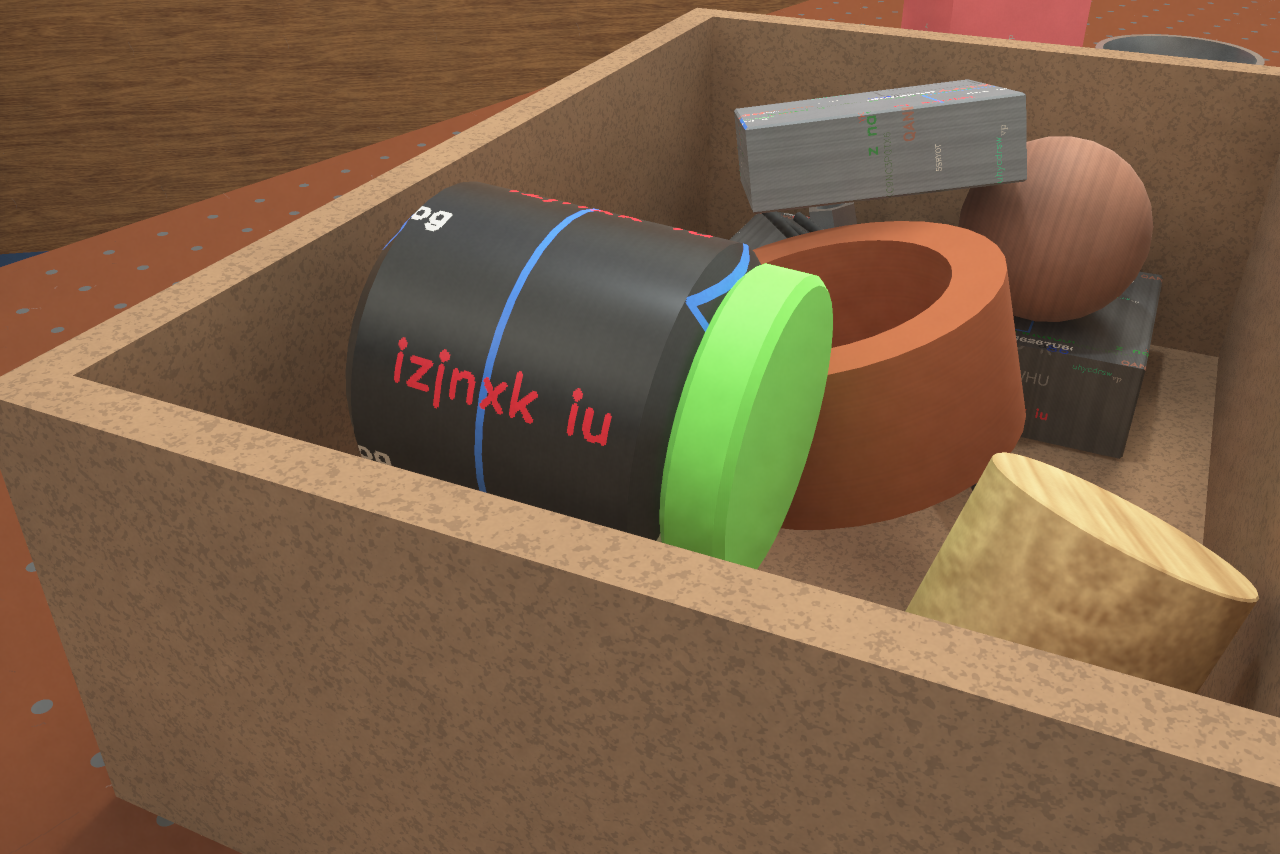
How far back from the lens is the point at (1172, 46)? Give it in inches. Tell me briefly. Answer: About 20.5 inches.
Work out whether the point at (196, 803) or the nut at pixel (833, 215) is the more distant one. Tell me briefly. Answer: The more distant is the nut at pixel (833, 215).
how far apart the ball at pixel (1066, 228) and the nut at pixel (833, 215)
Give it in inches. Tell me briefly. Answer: They're about 4.8 inches apart.
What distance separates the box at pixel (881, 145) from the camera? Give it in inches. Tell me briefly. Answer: It's about 14.7 inches away.
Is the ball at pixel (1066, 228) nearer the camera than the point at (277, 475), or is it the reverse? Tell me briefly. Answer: I'd say the point at (277, 475).
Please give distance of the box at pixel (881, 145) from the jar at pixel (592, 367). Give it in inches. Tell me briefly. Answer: I get 7.1 inches.
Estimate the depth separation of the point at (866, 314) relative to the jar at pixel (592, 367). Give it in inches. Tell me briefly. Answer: About 5.8 inches.
